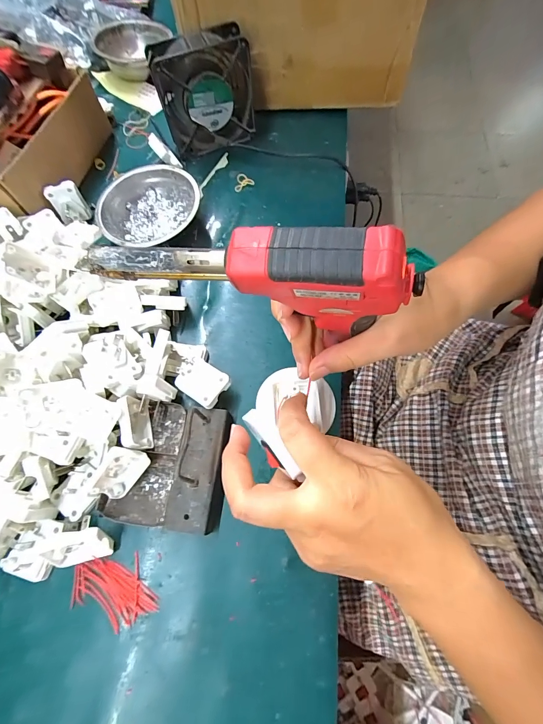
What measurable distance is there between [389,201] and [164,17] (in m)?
1.056

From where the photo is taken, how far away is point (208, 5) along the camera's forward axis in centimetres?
40.0

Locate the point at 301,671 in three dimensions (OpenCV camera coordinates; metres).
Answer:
(0.024, 0.248, 0.259)

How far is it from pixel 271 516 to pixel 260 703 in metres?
0.196

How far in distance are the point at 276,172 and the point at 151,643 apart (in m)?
0.545

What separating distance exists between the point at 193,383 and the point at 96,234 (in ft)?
0.715

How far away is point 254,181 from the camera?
454 mm

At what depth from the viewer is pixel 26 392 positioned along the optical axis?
274 millimetres

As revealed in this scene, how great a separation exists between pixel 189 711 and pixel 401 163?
173.2 cm

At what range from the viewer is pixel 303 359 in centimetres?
23.2

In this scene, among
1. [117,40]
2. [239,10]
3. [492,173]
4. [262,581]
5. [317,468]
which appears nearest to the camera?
[317,468]

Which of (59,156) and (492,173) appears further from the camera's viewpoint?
(492,173)

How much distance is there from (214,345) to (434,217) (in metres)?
1.428

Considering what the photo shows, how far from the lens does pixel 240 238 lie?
155 millimetres

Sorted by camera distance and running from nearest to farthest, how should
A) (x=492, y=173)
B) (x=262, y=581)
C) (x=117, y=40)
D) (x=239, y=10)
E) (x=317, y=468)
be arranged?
1. (x=317, y=468)
2. (x=262, y=581)
3. (x=239, y=10)
4. (x=117, y=40)
5. (x=492, y=173)

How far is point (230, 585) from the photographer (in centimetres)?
28.2

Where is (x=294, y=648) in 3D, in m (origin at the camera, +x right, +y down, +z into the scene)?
(0.019, 0.234, 0.264)

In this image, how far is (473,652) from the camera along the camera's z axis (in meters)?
0.179

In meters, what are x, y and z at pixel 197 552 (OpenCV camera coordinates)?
(-0.067, 0.173, 0.293)

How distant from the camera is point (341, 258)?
143 millimetres

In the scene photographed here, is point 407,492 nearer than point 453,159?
Yes

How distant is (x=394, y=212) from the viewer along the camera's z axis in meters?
1.424

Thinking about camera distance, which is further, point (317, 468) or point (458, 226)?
point (458, 226)
